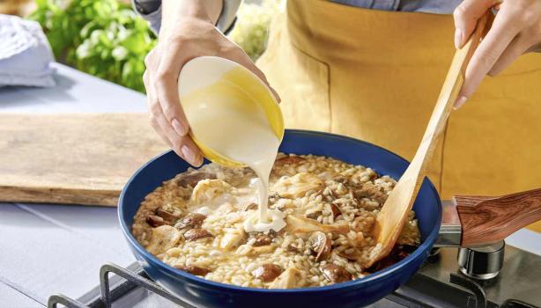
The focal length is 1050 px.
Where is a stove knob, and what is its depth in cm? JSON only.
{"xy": [481, 260], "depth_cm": 92.0}
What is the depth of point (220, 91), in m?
0.95
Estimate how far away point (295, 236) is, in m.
0.92
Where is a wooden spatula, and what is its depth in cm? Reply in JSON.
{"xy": [426, 150], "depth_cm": 89.7}
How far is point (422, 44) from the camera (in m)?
1.20
